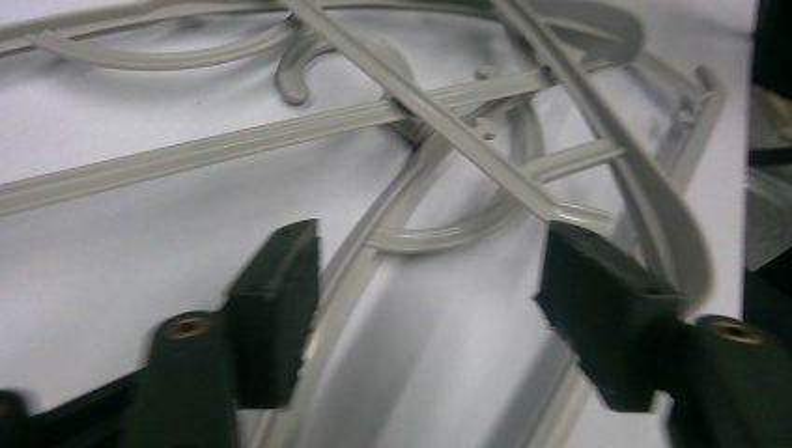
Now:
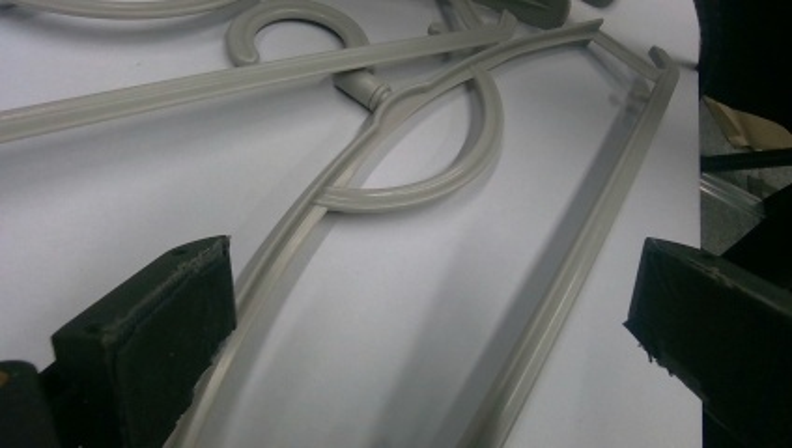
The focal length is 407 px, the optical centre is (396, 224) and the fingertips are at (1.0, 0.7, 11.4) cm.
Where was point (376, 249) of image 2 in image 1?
[421, 287]
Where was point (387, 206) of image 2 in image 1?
[432, 247]
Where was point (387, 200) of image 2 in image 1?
[432, 241]
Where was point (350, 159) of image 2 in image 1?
[398, 199]
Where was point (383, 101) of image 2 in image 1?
[428, 137]
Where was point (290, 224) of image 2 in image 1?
[346, 265]
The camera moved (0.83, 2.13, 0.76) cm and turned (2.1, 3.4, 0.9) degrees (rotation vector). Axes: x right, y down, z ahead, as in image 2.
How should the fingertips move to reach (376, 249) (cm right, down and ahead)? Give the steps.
Same point in image 1: (421, 287)
Lens distortion: small
Corrected for the turn = (421, 287) rotated by (-2.1, -3.4, -0.9) degrees = (398, 302)
Parallax in y = 302 - 249 = 53 px
Pixels from centre = 302 - 224 = 78 px
Depth = (focal length * move down - pixels from centre * move ahead) / parallax = (407 * 2.13 - 78 * 0.76) / 53 = (866.91 - 59.28) / 53 = 807.63 / 53 = 15.2 cm
Right of the camera = (x - centre x) * depth / focal length = (376 - 396) * 15.2 / 407 = -0.7 cm
Down from the camera = (y - centre y) * depth / focal length = (249 - 224) * 15.2 / 407 = 0.9 cm
From the fingertips = (right, down, depth) - fingertips = (-0.7, 0.9, 15.2) - (1.0, 0.7, 11.4) = (-1.7, 0.2, 3.8) cm
Would closing now pinch that exact spot? no
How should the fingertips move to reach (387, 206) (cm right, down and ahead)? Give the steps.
Same point in image 1: (432, 247)
Lens distortion: small
Corrected for the turn = (432, 247) rotated by (-2.1, -3.4, -0.9) degrees = (408, 262)
Parallax in y = 262 - 206 = 56 px
Pixels from centre = 262 - 224 = 38 px
Depth = (focal length * move down - pixels from centre * move ahead) / parallax = (407 * 2.13 - 38 * 0.76) / 56 = (866.91 - 28.88) / 56 = 838.03 / 56 = 15.0 cm
Right of the camera = (x - centre x) * depth / focal length = (387 - 396) * 15.0 / 407 = -0.3 cm
Down from the camera = (y - centre y) * depth / focal length = (206 - 224) * 15.0 / 407 = -0.7 cm
From the fingertips = (right, down, depth) - fingertips = (-0.3, -0.7, 15.0) - (1.0, 0.7, 11.4) = (-1.3, -1.4, 3.6) cm
Would closing now pinch that exact spot? no
